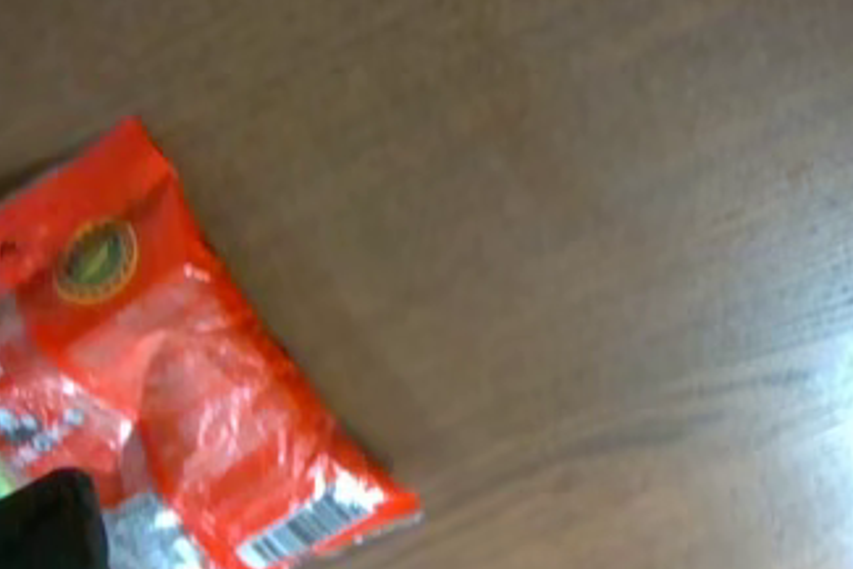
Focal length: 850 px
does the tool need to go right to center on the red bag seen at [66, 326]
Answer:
no
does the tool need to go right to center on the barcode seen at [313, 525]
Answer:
no
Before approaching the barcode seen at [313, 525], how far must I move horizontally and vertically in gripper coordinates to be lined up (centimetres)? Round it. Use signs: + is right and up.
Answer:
(-7, -14)
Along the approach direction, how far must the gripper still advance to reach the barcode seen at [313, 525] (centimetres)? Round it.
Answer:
14
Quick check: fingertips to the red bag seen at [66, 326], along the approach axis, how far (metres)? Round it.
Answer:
0.15
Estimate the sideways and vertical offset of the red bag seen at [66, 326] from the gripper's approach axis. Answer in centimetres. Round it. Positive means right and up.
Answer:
(-14, -7)
